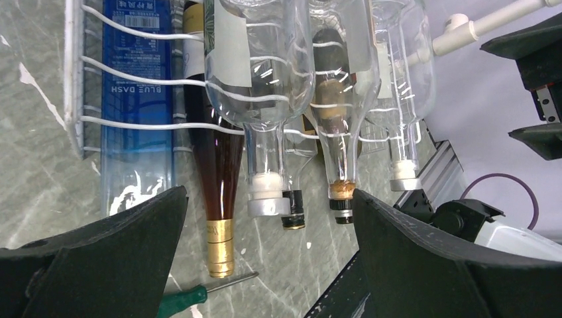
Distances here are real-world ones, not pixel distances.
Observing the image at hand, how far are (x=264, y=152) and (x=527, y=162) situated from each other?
26.24 inches

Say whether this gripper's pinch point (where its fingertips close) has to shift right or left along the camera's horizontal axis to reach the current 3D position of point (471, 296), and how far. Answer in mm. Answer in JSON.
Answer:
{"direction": "right", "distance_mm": 44}

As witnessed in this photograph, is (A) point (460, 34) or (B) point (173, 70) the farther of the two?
(A) point (460, 34)

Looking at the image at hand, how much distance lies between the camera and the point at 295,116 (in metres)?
0.238

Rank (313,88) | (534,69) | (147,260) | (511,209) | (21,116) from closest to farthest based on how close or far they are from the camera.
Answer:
(147,260)
(313,88)
(21,116)
(534,69)
(511,209)

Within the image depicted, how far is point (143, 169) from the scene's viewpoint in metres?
0.258

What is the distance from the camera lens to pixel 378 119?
0.344 meters

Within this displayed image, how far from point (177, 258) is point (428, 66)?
1.174ft

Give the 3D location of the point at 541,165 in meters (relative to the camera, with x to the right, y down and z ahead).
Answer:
(0.548, 0.011, 0.594)

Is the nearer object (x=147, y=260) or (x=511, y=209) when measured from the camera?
(x=147, y=260)

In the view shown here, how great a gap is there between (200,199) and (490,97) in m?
0.617

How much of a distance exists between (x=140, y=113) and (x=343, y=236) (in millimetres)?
352

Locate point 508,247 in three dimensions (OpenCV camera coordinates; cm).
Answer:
(31.3, 11.9, 38.7)

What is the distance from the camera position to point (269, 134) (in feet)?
0.736

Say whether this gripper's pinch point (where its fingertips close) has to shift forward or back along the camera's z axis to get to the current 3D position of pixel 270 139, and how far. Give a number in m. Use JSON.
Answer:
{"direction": "forward", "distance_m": 0.075}

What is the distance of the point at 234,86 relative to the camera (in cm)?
21.6

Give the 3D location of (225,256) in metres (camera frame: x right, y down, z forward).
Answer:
(-0.060, 0.105, 0.312)

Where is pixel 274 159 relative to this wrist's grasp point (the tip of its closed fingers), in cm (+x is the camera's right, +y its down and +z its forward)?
(0.1, -1.8, 7.3)

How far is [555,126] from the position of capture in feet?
0.819

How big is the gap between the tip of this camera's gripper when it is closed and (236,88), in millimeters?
102

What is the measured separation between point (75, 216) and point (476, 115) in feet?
2.437

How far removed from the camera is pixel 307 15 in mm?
236

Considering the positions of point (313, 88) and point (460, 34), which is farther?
point (460, 34)

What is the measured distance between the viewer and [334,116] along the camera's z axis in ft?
0.968

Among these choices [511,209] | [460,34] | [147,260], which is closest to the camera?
[147,260]

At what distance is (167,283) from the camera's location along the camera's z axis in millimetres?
315

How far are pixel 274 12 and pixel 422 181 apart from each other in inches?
20.66
